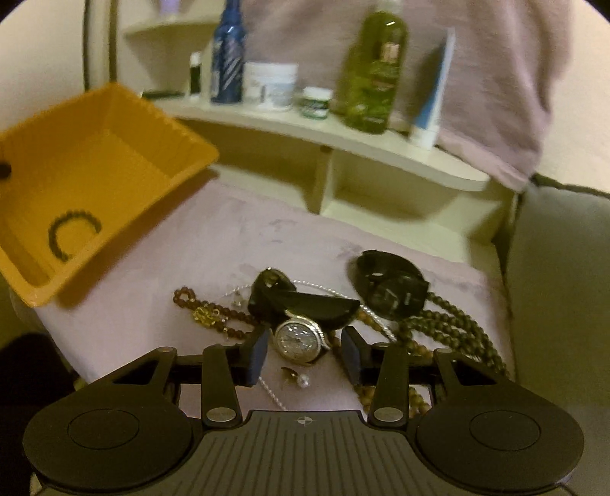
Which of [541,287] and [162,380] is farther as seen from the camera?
[541,287]

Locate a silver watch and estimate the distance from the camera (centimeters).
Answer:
[300,339], 17.0 centimeters

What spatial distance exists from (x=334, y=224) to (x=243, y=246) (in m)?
0.10

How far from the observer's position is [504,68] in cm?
18.4

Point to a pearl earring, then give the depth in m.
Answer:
(302, 380), 0.168 m

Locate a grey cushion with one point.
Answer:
[564, 275]

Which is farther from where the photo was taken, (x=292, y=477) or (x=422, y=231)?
(x=422, y=231)

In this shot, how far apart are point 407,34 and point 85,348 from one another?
38.7cm

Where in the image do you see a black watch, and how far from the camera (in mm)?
(392,293), 205 mm

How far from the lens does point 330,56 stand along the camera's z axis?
26.0 cm

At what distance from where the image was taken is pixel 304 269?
24.5cm

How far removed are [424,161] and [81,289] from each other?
1.074 feet

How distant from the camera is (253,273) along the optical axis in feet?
0.77

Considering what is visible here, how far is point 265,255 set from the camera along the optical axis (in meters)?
0.25

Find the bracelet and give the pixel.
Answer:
(74, 237)

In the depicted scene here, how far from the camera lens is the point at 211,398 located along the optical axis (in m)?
0.06

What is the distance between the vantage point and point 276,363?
177mm

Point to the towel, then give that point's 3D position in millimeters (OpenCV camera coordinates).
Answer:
[236,237], at (-64, -25, 266)

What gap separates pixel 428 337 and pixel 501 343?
0.256 feet

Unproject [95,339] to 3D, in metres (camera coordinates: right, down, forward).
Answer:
(-0.154, 0.056, 0.163)

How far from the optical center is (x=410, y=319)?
20.4 cm

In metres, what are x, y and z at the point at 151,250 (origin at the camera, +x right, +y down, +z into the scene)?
(-0.142, -0.012, 0.238)

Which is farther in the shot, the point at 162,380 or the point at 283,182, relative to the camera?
the point at 283,182
